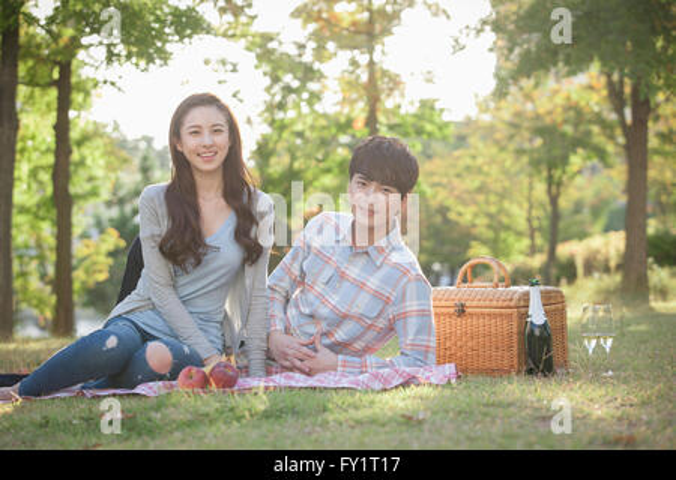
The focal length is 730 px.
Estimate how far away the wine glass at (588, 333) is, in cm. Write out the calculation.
Endpoints: (585, 304), (591, 355)
Actual size ≈ 33.9 cm
Apparent size = √((591 - 585)² + (355 - 304)²) = 51 px
Distance = focal length × actual size / apparent size = 730 × 33.9 / 51 = 485.2 cm
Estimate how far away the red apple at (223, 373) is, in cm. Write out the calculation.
Endpoints: (208, 375), (238, 375)
Actual size ≈ 16.1 cm
Apparent size = 238 - 208 = 30 px
Distance = focal length × actual size / apparent size = 730 × 16.1 / 30 = 391.8 cm
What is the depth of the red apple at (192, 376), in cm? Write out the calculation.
Endpoints: (176, 379), (208, 379)
Actual size ≈ 16.4 cm
Apparent size = 208 - 176 = 32 px
Distance = focal length × actual size / apparent size = 730 × 16.4 / 32 = 374.1 cm
